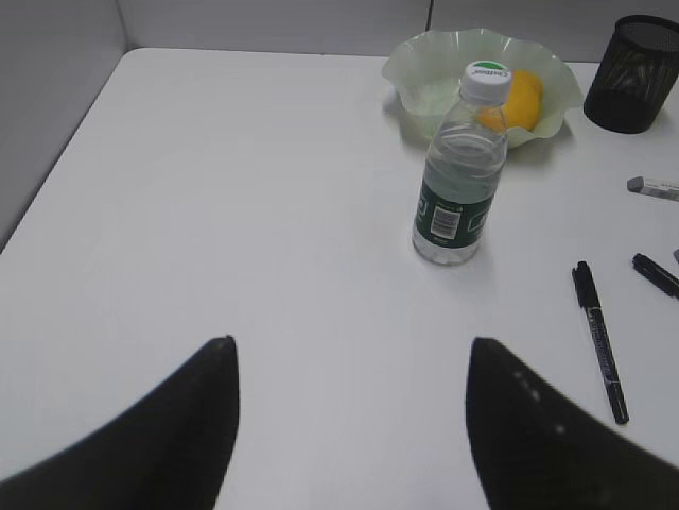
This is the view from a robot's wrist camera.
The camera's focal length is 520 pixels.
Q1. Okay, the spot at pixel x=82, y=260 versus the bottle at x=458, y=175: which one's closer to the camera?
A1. The bottle at x=458, y=175.

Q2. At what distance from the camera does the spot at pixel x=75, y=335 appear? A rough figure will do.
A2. 400 mm.

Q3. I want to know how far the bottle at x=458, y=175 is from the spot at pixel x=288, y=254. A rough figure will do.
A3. 164 mm.

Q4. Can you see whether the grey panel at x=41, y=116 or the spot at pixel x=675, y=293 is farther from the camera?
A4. The grey panel at x=41, y=116.

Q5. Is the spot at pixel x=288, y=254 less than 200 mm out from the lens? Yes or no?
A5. No.

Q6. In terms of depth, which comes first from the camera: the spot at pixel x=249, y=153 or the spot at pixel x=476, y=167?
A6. The spot at pixel x=476, y=167.

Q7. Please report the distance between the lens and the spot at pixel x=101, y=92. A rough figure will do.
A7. 619 mm.

